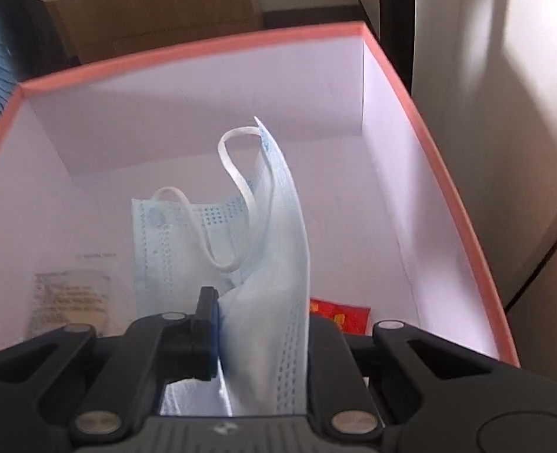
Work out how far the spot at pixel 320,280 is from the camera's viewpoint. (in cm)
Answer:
31.3 centimetres.
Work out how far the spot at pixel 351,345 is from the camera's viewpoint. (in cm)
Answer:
9.1 centimetres.
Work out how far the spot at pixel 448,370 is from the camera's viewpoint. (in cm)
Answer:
7.8 centimetres.
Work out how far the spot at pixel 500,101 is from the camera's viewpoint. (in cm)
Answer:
40.2 centimetres.
